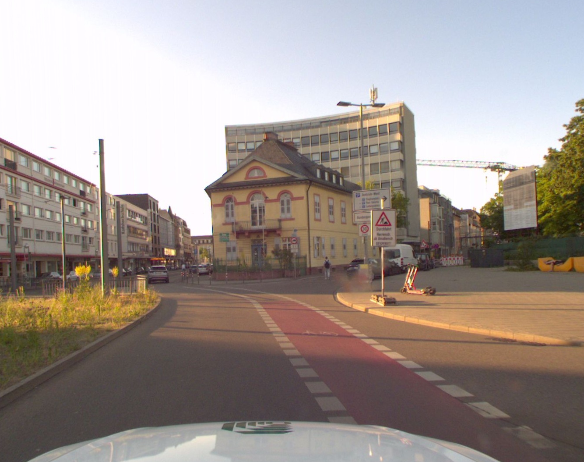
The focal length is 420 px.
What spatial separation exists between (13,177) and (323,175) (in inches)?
1384

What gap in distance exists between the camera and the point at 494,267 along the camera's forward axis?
39.9 m

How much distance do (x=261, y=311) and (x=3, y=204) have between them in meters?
42.8

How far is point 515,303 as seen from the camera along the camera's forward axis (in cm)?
1454

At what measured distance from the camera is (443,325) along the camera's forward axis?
10411mm

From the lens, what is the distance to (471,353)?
7.62m

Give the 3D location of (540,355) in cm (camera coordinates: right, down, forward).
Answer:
(405, 205, 733)

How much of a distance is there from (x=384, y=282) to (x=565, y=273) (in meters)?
12.0

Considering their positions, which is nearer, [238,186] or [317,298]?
[317,298]

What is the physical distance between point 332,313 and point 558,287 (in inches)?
504

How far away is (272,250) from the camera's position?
41.0 metres

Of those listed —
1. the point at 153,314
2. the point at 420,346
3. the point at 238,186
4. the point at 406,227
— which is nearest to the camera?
the point at 420,346

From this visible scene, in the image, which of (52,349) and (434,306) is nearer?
(52,349)

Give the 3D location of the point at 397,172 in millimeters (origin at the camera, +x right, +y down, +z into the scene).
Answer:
(17622, -9677, 75635)

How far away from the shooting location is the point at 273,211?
41159mm

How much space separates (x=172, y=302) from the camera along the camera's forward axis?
56.5 feet

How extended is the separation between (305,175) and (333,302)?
2730cm

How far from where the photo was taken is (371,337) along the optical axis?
30.3 ft

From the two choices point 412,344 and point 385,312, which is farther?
point 385,312

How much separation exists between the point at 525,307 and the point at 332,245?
32016 millimetres

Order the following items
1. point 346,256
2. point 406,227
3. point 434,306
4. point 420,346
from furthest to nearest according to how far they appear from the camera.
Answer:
point 406,227 > point 346,256 > point 434,306 > point 420,346

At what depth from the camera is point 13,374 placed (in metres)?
5.34

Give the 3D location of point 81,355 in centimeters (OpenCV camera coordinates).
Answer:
(-356, 207, 672)
